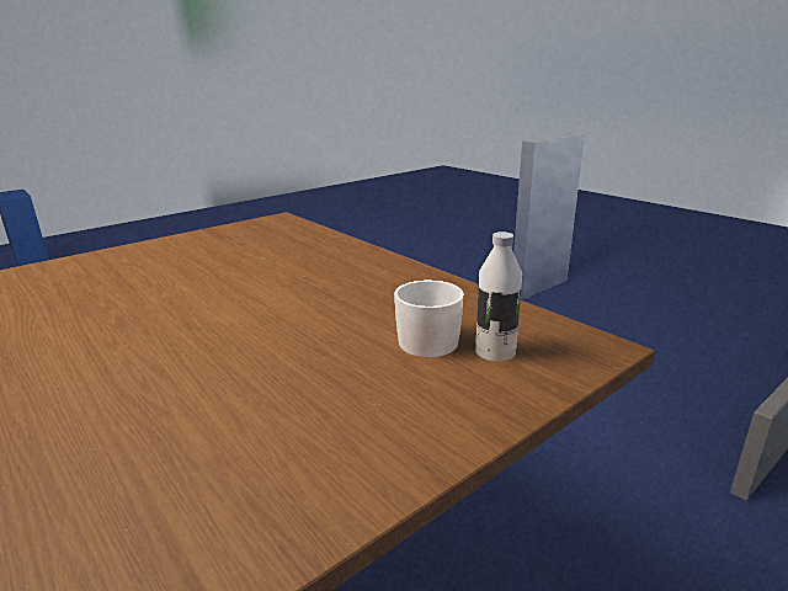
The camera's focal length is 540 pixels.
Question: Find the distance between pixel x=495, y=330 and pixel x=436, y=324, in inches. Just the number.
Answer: 3.6

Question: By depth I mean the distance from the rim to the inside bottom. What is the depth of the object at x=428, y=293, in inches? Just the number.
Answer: 3.4

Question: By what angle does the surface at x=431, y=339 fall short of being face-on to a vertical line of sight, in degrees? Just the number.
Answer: 85

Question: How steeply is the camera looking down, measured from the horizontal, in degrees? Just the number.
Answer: 24

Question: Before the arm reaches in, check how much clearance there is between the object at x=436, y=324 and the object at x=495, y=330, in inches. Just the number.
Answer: 1.0

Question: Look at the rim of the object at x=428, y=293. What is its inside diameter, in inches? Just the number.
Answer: 4.0

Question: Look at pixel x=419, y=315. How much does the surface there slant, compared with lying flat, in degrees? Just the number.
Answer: 88

